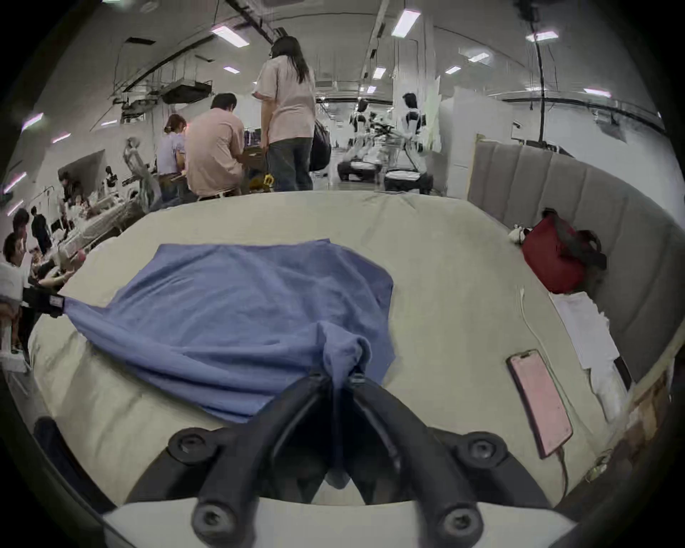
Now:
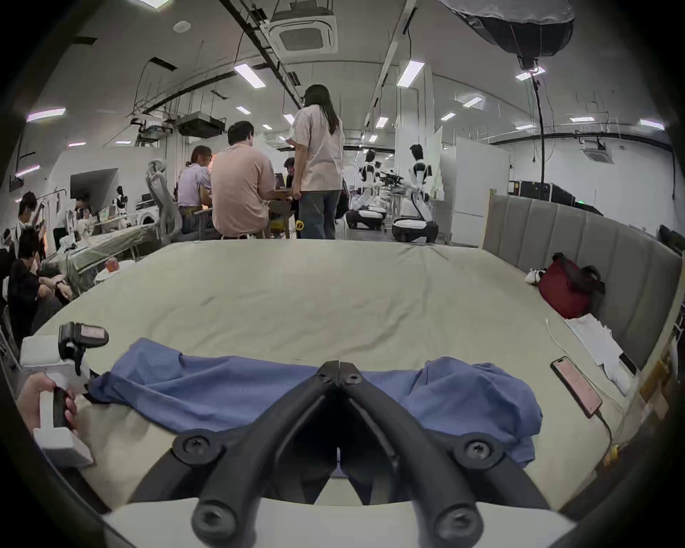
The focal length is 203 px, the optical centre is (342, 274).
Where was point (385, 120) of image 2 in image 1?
[383, 71]
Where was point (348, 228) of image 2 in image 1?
[339, 180]
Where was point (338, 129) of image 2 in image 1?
[307, 79]
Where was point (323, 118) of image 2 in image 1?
[291, 68]
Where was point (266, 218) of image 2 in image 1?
[240, 174]
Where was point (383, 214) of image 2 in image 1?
[378, 166]
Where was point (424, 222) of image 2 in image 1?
[417, 173]
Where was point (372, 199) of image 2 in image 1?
[366, 150]
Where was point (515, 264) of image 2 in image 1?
[500, 219]
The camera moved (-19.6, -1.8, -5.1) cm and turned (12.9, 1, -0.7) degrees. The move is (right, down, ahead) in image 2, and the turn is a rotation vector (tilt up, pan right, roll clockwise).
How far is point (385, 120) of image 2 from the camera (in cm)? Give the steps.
Match in image 1: (383, 71)
Lens distortion: too large to triangulate
Depth by eye ≈ 511.3 cm
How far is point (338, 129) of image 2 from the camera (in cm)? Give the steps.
Match in image 1: (307, 79)
Lens distortion: too large to triangulate
Depth by eye ≈ 114.9 cm
